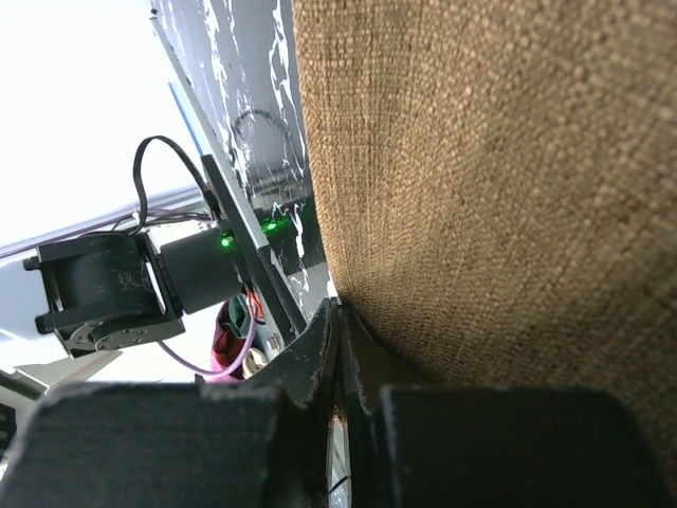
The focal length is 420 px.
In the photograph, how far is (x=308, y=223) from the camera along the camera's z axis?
0.543 ft

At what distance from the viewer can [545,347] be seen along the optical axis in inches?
2.51

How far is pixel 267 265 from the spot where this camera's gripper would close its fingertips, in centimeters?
16.9

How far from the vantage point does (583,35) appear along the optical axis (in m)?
0.042

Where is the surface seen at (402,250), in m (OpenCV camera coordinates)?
(0.013, -0.002, 0.092)

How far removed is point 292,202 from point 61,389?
0.146 m

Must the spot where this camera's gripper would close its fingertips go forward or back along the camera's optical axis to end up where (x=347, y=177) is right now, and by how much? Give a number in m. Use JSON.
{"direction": "back", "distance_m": 0.052}

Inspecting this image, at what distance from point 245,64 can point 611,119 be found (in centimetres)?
15.3

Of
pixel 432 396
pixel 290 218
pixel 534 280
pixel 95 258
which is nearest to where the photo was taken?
pixel 432 396

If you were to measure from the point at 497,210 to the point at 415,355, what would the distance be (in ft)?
0.177

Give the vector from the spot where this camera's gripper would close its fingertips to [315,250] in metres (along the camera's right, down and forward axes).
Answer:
(-0.009, -0.023, 0.020)

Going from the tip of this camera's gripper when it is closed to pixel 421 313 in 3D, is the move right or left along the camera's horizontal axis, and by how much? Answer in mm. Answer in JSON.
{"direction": "right", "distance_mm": 20}

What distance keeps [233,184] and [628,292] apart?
32.2 cm

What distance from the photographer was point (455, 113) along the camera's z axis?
0.062 metres

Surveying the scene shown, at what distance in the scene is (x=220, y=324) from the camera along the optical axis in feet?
2.296

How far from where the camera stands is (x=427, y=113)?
0.068 m

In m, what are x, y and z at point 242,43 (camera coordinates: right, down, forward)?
(-0.039, -0.083, 0.159)

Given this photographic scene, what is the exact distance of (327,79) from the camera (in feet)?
0.276

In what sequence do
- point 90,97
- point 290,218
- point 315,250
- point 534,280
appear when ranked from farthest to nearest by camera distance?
point 90,97 → point 290,218 → point 315,250 → point 534,280

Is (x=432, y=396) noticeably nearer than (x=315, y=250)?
Yes

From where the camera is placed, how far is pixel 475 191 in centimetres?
6.5

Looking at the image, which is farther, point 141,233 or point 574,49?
point 141,233

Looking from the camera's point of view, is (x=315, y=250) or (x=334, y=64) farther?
(x=315, y=250)

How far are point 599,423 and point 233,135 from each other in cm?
24.7

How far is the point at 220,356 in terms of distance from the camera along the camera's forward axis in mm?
667

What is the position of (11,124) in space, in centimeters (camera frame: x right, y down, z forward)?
(-39.3, -15.9, 48.5)
